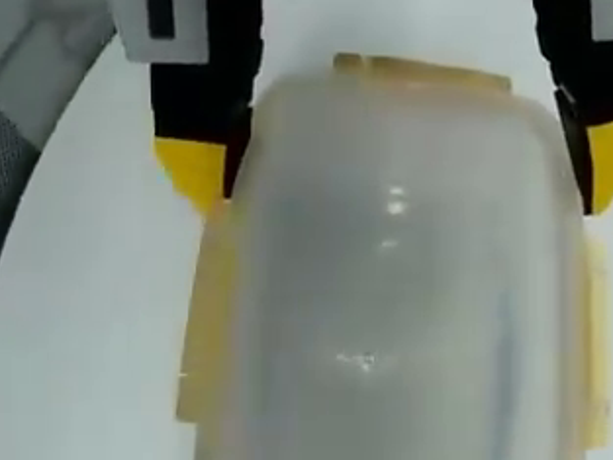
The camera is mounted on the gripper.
### Tell which is farther away: the surface at (x=610, y=347) or the surface at (x=351, y=2).
The surface at (x=351, y=2).

### What's the camera depth reading for the surface at (x=175, y=300)?
0.185 m.

### distance from camera to the surface at (x=138, y=380)?
0.172 m.

### For the surface at (x=93, y=184) and the surface at (x=44, y=437), how much farther from the camera is the first?
0.053 m.

### Find the distance between the surface at (x=44, y=331) and the camera.
0.188 m.

### How far apart, point to point, are the surface at (x=351, y=2) and the surface at (x=44, y=437)?
0.318 m.

